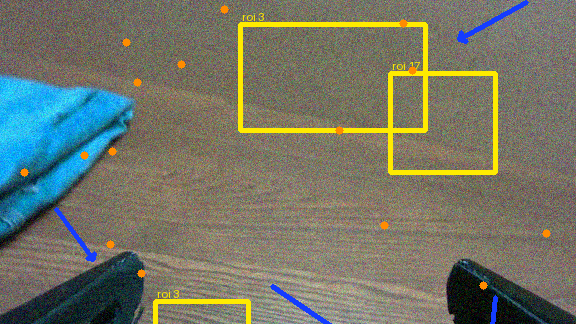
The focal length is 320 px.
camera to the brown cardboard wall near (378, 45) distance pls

564 mm

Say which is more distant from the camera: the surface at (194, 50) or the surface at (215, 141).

the surface at (194, 50)

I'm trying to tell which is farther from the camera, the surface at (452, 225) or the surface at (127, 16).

the surface at (127, 16)

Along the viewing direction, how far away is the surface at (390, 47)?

567 mm

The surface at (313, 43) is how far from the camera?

560 mm

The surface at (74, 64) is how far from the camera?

567 mm

